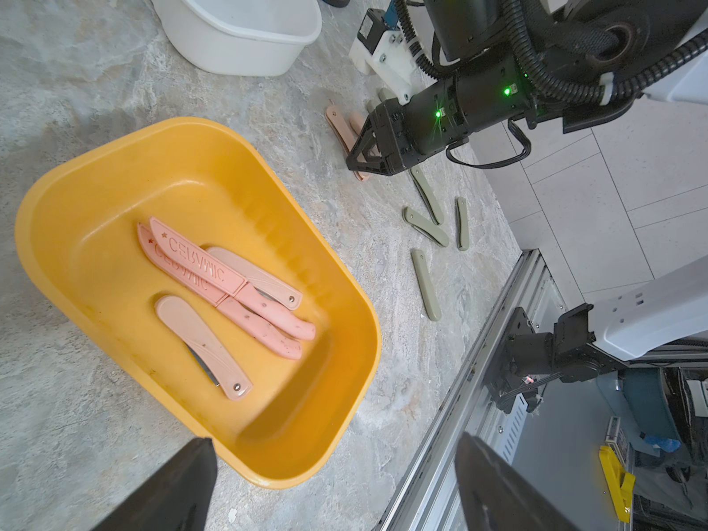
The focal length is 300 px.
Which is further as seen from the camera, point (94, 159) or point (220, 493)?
point (220, 493)

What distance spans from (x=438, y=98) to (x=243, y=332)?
0.909 feet

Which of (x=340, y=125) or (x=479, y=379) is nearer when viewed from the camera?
(x=340, y=125)

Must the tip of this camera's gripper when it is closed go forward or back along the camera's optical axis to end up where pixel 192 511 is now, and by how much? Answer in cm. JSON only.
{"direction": "back", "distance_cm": 1.8}

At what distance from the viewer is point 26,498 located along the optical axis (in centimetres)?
15.8

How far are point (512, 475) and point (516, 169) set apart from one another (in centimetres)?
71.2

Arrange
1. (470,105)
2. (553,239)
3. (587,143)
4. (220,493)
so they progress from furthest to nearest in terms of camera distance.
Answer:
(553,239) → (587,143) → (470,105) → (220,493)

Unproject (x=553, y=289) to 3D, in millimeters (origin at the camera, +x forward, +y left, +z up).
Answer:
(707, -456, -54)

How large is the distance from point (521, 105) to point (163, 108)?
31.2cm

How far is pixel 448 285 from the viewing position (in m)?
0.471

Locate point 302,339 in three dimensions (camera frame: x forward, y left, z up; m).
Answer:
(0.292, 0.052, -0.070)

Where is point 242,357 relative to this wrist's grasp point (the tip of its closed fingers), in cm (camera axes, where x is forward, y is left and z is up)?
(15.9, 9.2, -2.1)

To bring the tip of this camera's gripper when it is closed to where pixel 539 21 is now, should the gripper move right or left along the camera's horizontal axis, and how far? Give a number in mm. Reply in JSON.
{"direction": "right", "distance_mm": 136}

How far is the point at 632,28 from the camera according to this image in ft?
0.690

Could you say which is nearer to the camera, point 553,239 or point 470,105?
point 470,105

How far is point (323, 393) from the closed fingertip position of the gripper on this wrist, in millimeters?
186

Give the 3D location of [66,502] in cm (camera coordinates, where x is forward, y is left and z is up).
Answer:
(16.7, 17.7, -13.6)

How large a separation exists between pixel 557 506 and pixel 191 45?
0.784 metres

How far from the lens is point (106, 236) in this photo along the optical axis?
211 mm

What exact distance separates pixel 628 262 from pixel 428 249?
47.3 cm

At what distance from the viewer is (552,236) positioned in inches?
27.03

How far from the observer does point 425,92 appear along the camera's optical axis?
1.024ft

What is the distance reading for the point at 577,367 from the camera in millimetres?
428

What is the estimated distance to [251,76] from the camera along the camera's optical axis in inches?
13.10

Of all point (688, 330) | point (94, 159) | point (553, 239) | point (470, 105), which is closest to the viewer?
point (94, 159)

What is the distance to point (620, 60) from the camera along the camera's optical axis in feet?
0.713

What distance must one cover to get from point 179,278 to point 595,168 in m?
0.720
